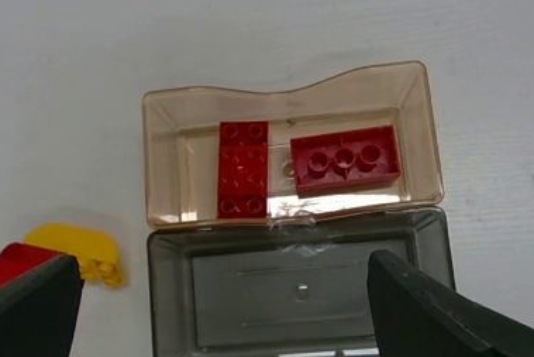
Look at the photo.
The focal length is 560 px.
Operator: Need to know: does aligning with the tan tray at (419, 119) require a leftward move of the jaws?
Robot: Nope.
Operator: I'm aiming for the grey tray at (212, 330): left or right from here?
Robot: From the hand's current position, the grey tray at (212, 330) is to the left.
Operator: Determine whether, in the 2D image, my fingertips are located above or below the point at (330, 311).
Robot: In the 2D image, the fingertips are above the point at (330, 311).
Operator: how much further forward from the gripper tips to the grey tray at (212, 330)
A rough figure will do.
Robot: Along the tool axis, the grey tray at (212, 330) sits beyond the tool tip by 0.08 metres.
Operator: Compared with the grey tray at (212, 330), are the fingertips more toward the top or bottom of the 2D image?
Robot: The fingertips are nearer the top of the 2D image than the grey tray at (212, 330).
